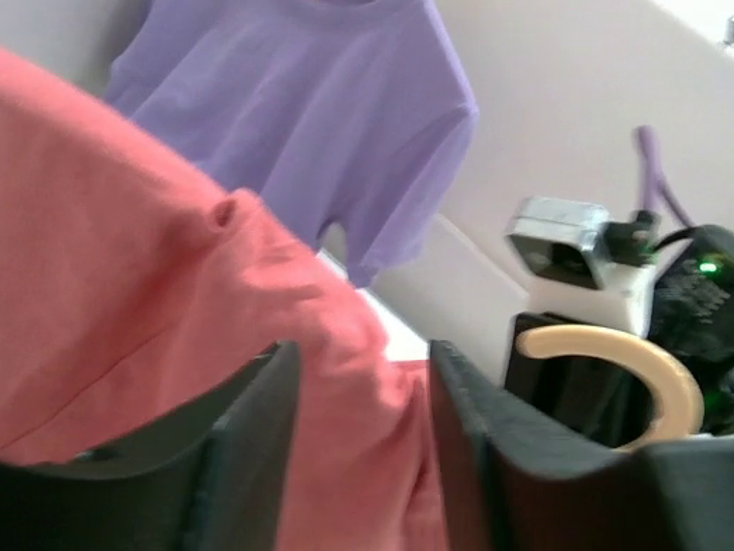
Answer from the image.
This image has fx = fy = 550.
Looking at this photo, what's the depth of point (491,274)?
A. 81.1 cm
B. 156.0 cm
A
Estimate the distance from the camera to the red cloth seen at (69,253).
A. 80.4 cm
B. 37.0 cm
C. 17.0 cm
C
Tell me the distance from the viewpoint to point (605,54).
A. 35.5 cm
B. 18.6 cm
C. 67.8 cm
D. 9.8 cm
C
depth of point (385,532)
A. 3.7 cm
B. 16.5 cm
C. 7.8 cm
B
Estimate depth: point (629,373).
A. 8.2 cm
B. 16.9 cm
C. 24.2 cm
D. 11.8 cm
C
